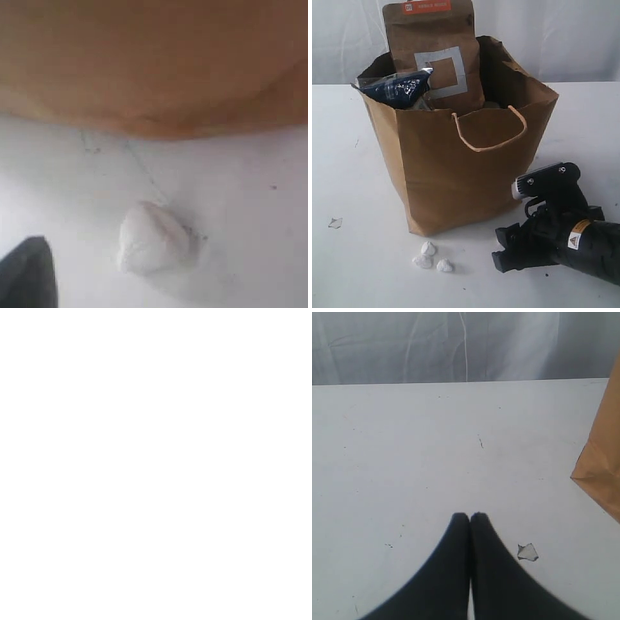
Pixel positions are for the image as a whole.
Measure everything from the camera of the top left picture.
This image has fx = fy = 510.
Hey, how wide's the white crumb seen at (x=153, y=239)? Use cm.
2.4 centimetres

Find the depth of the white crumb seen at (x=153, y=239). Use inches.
6.6 inches

